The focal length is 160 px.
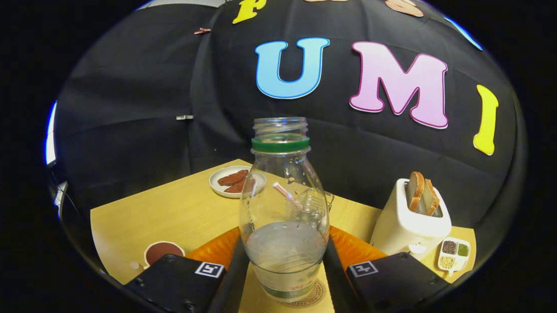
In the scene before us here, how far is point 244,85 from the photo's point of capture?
68.3 cm

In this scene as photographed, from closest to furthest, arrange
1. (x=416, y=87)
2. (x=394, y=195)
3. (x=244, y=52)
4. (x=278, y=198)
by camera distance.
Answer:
(x=278, y=198), (x=394, y=195), (x=416, y=87), (x=244, y=52)

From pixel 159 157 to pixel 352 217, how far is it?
1.03 m

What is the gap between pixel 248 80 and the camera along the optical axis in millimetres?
663

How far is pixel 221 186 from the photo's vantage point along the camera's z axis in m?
0.53

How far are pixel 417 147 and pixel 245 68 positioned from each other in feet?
2.54

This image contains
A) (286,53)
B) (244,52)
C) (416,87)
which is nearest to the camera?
(416,87)

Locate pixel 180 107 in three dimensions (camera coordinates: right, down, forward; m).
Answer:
(-0.598, -0.341, 0.828)

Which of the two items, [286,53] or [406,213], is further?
[286,53]

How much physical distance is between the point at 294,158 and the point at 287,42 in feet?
2.17

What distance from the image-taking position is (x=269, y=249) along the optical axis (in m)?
0.09

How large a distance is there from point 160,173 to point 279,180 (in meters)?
1.06

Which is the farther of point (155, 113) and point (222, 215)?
point (155, 113)

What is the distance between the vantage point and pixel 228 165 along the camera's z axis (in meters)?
0.74

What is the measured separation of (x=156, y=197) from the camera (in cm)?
42.1

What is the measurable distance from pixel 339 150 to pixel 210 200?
0.45m

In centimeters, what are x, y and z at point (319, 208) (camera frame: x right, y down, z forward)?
(2.4, 3.6, 9.3)

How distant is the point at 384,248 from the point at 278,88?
2.110ft

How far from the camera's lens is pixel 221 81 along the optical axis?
0.77m

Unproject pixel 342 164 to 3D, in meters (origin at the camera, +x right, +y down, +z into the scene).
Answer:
(0.218, 0.032, 0.530)

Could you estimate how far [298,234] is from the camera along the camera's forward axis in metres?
0.09

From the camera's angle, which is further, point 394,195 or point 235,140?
point 235,140

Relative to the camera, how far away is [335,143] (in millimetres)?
527
